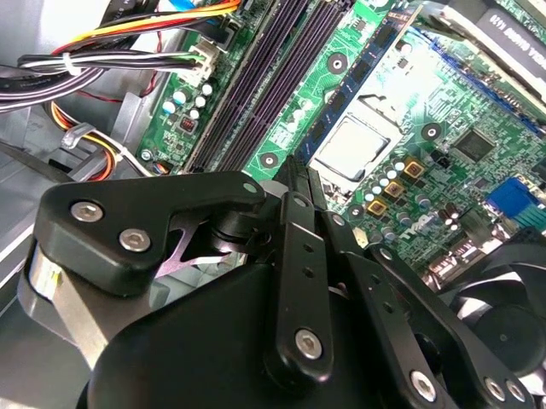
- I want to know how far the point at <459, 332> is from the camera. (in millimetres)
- 95 mm
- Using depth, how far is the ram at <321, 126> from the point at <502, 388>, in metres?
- 0.16 m
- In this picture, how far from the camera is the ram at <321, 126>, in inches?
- 8 in
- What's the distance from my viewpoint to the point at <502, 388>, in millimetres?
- 82 mm
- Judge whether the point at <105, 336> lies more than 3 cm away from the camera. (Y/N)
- Y
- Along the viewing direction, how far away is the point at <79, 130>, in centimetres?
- 20 cm
